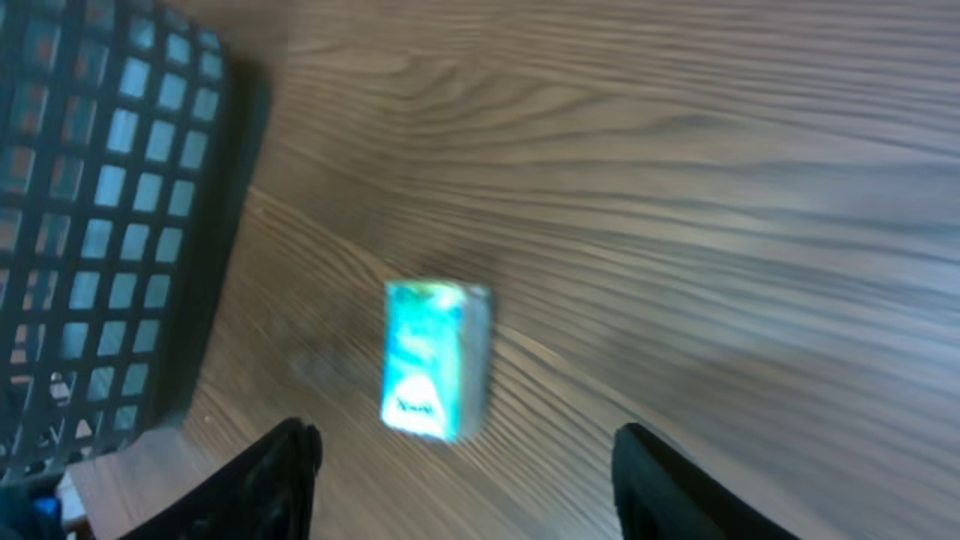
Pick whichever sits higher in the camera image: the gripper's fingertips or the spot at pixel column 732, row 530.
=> the gripper's fingertips
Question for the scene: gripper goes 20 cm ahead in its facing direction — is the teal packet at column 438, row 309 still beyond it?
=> no
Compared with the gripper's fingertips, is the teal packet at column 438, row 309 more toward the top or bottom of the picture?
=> top
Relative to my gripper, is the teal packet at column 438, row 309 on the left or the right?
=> left
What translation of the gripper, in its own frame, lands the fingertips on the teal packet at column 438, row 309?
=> left 1.8 cm, down 4.2 cm, forward 12.8 cm
